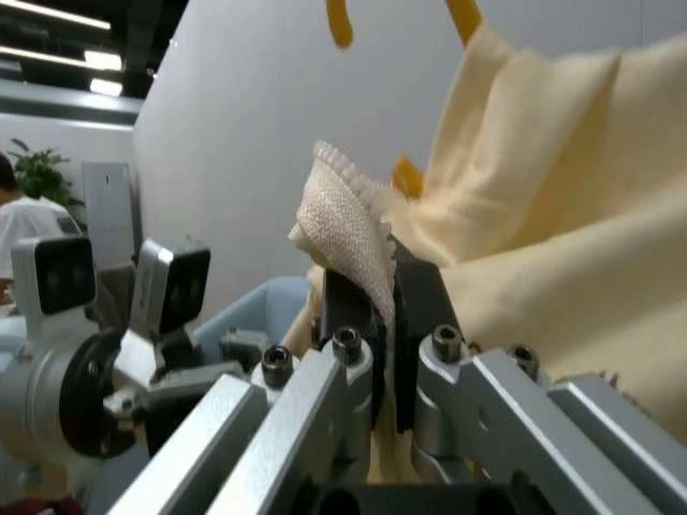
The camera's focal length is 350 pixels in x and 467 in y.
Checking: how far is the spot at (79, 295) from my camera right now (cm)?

Somewhere near 24.3 cm.

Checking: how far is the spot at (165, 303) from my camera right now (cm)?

Somewhere near 21.1 cm.

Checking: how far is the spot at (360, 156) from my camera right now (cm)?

Somewhere near 95.8 cm.

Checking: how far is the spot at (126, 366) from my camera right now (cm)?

Somewhere near 20.3 cm.

